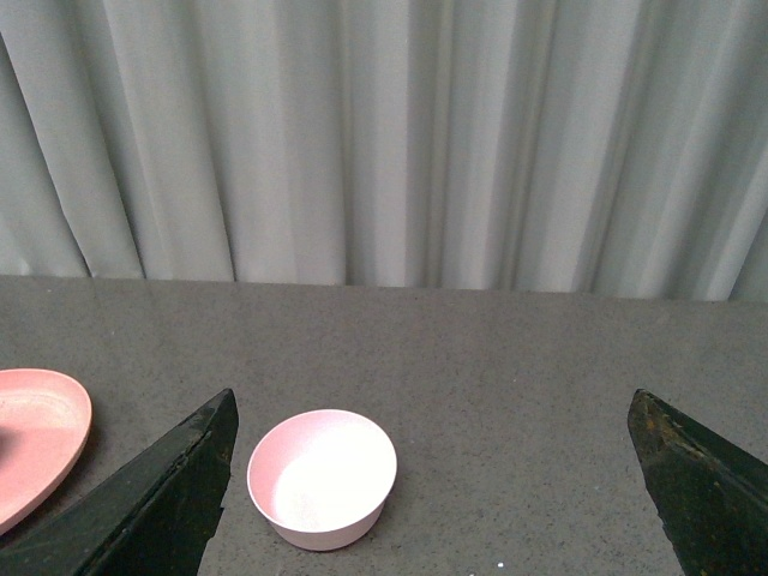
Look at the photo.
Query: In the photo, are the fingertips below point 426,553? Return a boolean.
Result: False
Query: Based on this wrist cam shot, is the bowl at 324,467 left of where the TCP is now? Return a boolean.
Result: True
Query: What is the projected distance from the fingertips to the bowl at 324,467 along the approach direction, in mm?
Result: ~224 millimeters
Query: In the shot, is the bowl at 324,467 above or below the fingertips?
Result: Below
